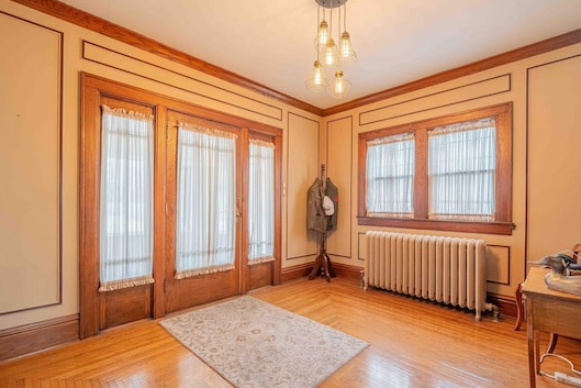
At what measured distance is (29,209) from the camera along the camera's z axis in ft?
7.24

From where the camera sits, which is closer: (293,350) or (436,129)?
(293,350)

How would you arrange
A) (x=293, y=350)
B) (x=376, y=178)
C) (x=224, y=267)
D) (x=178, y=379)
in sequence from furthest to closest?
(x=376, y=178) > (x=224, y=267) > (x=293, y=350) > (x=178, y=379)

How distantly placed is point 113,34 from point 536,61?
421 cm

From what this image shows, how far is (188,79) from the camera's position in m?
3.21

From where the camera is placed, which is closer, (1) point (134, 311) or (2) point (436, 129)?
(1) point (134, 311)

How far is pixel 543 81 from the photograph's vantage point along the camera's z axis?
9.22 feet

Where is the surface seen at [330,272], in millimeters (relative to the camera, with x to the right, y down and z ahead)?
(673, 1317, 4501)

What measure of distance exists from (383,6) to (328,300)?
10.1 feet

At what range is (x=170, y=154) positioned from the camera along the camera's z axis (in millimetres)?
3018

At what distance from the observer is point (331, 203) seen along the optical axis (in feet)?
14.3

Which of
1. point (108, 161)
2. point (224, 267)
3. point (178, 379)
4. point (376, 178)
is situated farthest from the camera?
point (376, 178)

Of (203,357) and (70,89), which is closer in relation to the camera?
(203,357)

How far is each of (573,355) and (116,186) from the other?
4175mm

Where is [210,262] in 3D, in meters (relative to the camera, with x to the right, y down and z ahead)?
(-0.97, 0.84, 3.30)

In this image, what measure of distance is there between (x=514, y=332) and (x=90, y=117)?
14.4 ft

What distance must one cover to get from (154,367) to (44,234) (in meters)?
1.42

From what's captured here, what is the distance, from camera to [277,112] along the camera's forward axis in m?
4.16

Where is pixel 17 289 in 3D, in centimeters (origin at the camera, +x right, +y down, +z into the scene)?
(-213, 75, 212)

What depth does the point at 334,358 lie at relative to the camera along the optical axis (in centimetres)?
204

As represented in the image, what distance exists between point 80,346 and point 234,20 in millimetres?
3103

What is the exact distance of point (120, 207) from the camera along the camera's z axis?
8.70ft

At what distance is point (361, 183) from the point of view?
4.27 m
